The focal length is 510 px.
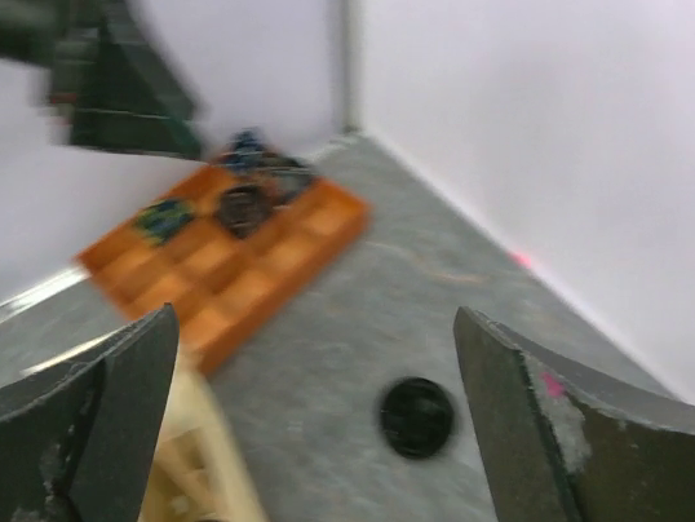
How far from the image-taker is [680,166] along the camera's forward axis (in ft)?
1.61

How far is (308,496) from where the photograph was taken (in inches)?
21.64

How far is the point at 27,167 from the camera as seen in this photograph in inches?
25.46

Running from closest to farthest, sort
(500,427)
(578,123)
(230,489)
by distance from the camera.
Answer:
(500,427) → (230,489) → (578,123)

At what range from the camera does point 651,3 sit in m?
0.44

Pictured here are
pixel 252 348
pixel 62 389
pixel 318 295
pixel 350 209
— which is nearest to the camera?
pixel 62 389

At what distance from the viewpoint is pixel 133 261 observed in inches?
28.82

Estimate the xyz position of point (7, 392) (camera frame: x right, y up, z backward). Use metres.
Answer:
(-0.060, -0.023, -0.085)

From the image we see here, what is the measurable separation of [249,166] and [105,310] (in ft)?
0.98

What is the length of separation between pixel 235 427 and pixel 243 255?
0.23 m

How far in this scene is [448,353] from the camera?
649 mm

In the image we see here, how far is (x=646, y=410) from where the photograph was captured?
0.08 metres

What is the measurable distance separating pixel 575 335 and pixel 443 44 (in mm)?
415

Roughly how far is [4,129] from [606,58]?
687 millimetres

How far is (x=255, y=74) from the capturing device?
76.5cm

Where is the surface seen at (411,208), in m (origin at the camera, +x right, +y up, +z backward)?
(0.100, 0.082, -0.800)

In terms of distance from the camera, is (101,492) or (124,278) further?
(124,278)

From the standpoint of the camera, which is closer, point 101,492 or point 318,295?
point 101,492

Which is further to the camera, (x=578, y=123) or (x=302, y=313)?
(x=302, y=313)

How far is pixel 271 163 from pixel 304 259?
0.18m

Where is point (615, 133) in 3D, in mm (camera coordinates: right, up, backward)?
(276, 131, -529)

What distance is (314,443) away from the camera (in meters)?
0.58

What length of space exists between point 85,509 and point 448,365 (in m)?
0.58
